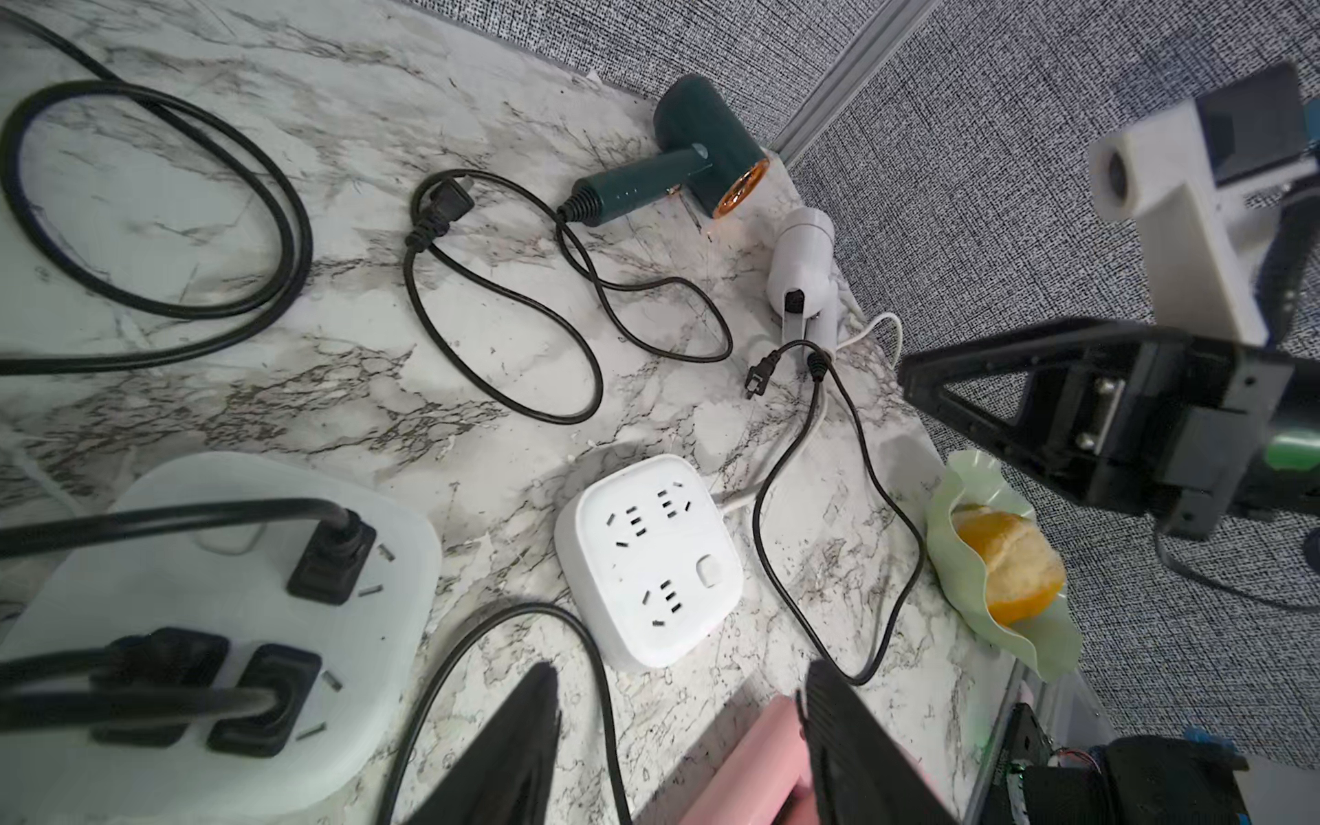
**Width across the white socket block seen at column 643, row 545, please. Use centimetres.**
About 9.7 centimetres.

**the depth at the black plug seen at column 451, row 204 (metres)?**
About 0.267 metres.

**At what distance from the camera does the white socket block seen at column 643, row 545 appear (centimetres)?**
About 24.5 centimetres.

